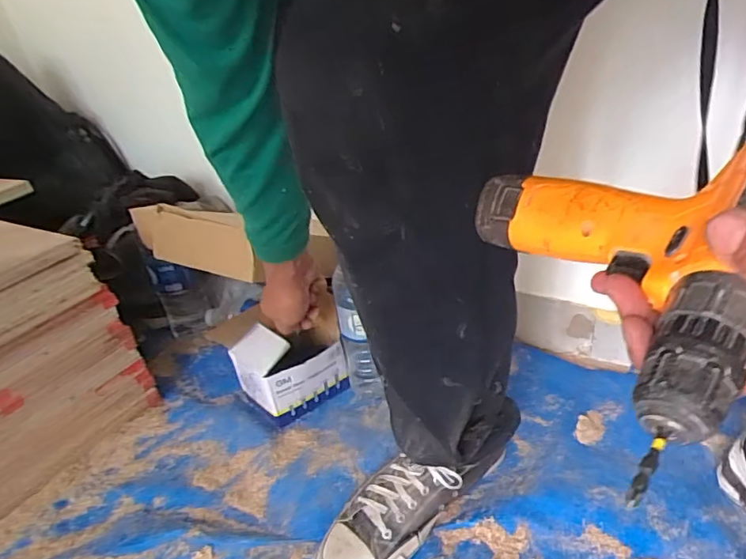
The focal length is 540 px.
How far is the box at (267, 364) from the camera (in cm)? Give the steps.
Edge pixels: (238, 381), (338, 328)
Real size ≈ 17.3 cm
Apparent size = sqrt((338 - 238)^2 + (381 - 328)^2) = 113 px
Depth = focal length * real size / apparent size = 540 * 17.3 / 113 = 82.7 cm
